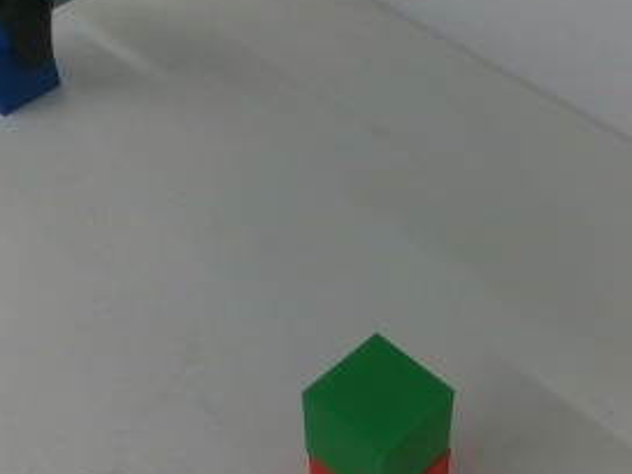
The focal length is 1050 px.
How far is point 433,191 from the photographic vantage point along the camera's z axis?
2.362ft

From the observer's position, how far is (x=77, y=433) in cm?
58.8

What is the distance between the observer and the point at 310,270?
67.1 cm

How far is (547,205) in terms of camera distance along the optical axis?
0.71 metres

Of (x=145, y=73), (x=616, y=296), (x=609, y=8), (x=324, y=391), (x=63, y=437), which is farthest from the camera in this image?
(x=145, y=73)

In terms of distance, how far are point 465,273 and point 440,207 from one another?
2.41 inches

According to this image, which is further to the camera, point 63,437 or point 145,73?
point 145,73

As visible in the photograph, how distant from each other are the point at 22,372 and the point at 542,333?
308 mm

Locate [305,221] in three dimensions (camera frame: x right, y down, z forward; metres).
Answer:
(-0.007, -0.010, 0.702)

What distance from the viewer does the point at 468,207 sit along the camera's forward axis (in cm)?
70.8

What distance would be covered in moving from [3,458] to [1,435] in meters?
0.02

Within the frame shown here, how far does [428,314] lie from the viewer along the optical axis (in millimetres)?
642

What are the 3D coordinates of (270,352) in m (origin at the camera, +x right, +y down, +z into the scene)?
(-0.027, 0.068, 0.625)

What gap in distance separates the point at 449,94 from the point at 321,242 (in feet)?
0.60

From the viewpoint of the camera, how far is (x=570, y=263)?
669mm

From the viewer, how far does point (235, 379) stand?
2.006 ft

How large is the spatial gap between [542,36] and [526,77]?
0.140 feet

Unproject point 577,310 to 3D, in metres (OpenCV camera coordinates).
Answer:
(0.162, 0.045, 0.642)

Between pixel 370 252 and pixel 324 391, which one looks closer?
pixel 324 391

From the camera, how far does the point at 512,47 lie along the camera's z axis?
2.606 ft

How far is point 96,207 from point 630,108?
1.243ft

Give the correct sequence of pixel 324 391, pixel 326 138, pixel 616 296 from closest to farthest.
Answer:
1. pixel 324 391
2. pixel 616 296
3. pixel 326 138
